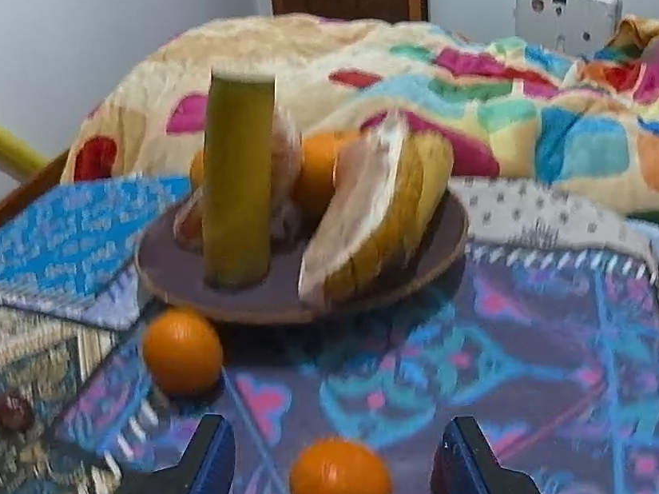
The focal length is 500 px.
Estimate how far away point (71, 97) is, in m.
1.406
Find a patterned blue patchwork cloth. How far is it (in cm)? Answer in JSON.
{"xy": [510, 356], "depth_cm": 21.7}
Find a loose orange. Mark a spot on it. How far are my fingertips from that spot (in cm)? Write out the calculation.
Where the fingertips would meet: at (338, 446), depth ≈ 12.9 cm
Loose orange: at (342, 484), depth ≈ 14.7 cm
Ahead = object depth - fingertip depth = 14.7 - 12.9 = 1.8 cm
Right of the fingertips ≈ 0.1 cm
Down from the fingertips ≈ 1.7 cm
Straight-line distance = √(ahead² + right² + down²) = √(1.8² + 0.1² + 1.7²) = 2.5 cm
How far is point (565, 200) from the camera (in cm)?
31.3
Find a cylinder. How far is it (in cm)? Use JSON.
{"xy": [238, 180], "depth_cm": 23.8}
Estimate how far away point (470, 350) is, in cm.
22.2
